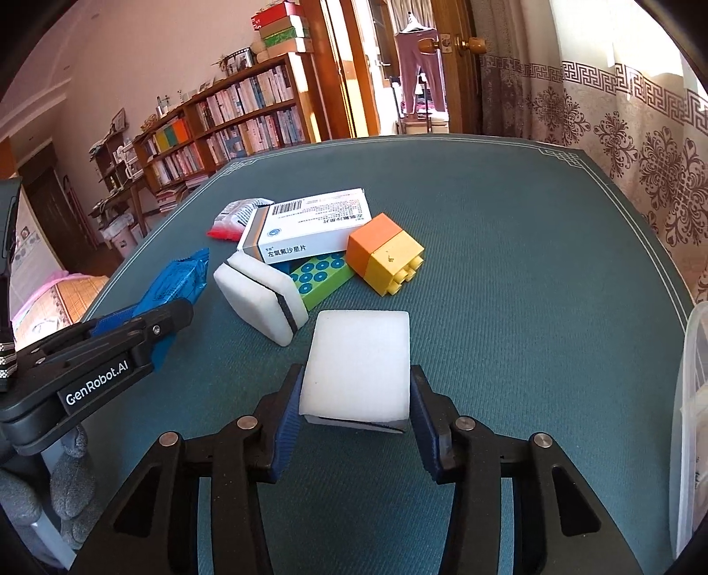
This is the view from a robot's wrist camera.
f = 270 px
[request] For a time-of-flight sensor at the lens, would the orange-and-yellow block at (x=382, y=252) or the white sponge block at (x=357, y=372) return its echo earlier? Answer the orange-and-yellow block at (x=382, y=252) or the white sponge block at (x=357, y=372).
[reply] The white sponge block.
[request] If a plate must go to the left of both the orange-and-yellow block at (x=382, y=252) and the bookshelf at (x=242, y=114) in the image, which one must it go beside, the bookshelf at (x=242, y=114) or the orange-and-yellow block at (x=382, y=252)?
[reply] The bookshelf.
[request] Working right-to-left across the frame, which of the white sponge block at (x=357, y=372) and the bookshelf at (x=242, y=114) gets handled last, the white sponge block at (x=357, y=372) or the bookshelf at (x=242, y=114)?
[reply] The bookshelf.
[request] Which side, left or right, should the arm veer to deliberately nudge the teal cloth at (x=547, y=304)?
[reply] Right.
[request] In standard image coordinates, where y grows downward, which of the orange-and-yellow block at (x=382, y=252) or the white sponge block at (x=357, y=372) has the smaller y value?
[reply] The orange-and-yellow block.
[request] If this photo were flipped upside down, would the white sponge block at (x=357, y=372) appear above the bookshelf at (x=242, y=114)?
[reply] Yes.
